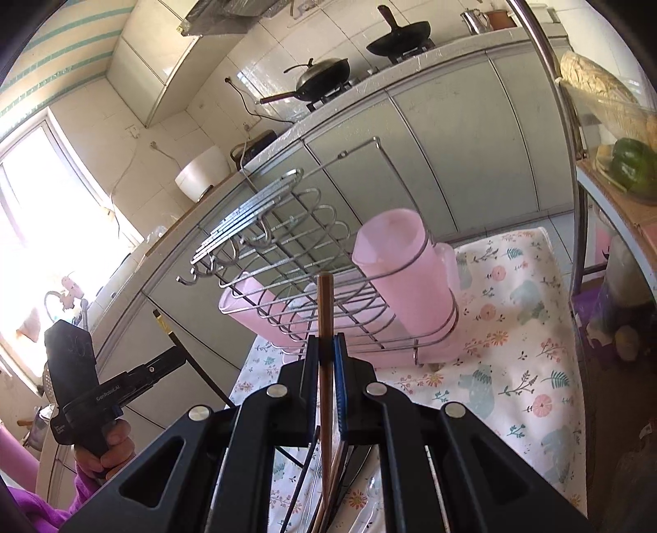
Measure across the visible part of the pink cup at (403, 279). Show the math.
Actual size: about 5.5 cm
Opposite edges: (381, 296), (436, 254)
Size in the image = sqrt((436 - 381)^2 + (296 - 254)^2) = 69 px
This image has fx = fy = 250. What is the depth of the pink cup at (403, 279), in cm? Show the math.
Depth = focal length * actual size / size in the image = 250 * 5.5 / 69 = 19.9 cm
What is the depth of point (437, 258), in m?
0.191
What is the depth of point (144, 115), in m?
1.079
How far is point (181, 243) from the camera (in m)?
0.835
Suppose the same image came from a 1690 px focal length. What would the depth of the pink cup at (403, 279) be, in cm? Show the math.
Depth = focal length * actual size / size in the image = 1690 * 5.5 / 69 = 134.7 cm
